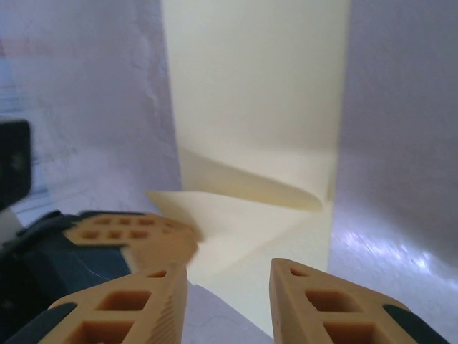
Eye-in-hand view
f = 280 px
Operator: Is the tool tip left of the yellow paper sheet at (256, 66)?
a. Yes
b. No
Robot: a.
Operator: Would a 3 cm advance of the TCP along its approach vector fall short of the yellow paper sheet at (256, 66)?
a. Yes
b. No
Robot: a.
